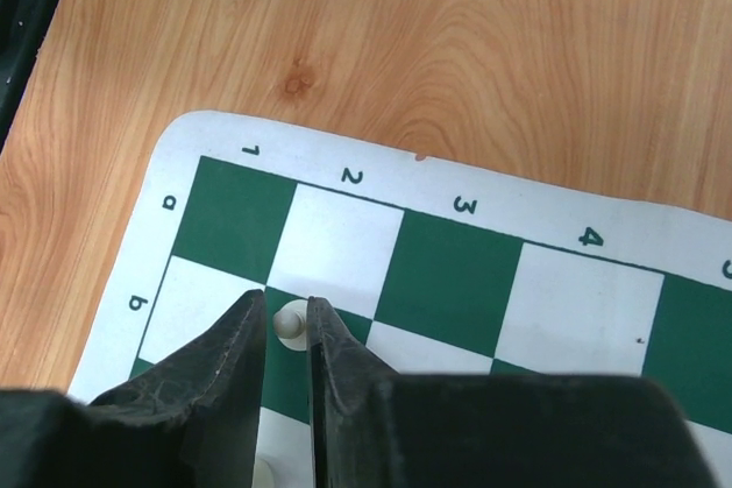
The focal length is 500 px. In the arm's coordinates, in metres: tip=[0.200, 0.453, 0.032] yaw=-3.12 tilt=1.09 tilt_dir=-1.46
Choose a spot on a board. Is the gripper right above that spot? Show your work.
Board: pixel (489, 271)
Where the gripper would land: (292, 308)
Error right in the image ~ 0.061 m
Error up in the image ~ 0.010 m
Image right, in the arm's axes = (cos(yaw), sin(yaw)) = (cos(-3.12), sin(-3.12)) = (-1.000, -0.022)
Image up, in the arm's axes = (-sin(yaw), cos(yaw)) = (0.022, -1.000)
Move = error right * image right + error up * image up = 0.061 * (-1.000, -0.022) + 0.010 * (0.022, -1.000) = (-0.061, -0.011) m
New position = tip + move = (0.200, 0.453) + (-0.061, -0.011) = (0.139, 0.442) m
Distance to move = sqrt((-0.061)**2 + (-0.011)**2) = 0.062 m
Lined up (within 0.02 m)? 0.062 >= 0.02, so no
